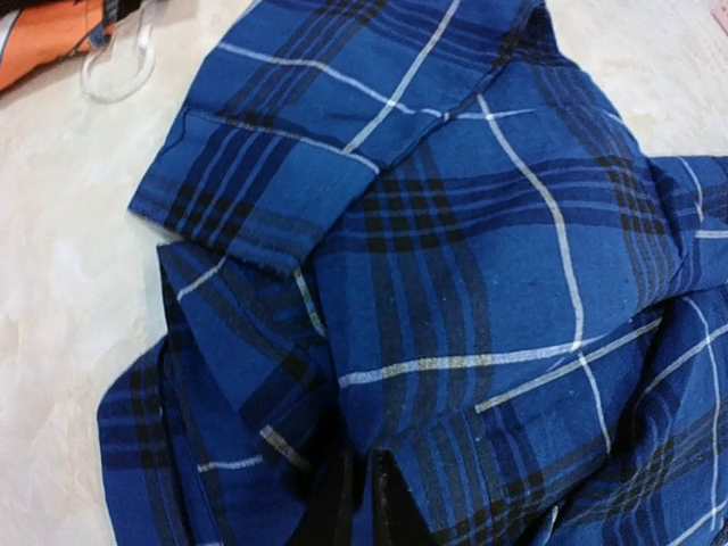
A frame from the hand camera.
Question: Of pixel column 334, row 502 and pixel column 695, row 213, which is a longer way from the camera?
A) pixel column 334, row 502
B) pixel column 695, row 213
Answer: B) pixel column 695, row 213

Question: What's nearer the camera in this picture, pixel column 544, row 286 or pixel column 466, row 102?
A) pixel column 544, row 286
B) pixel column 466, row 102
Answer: A) pixel column 544, row 286

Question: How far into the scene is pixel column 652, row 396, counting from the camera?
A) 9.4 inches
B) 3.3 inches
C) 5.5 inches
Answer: C) 5.5 inches

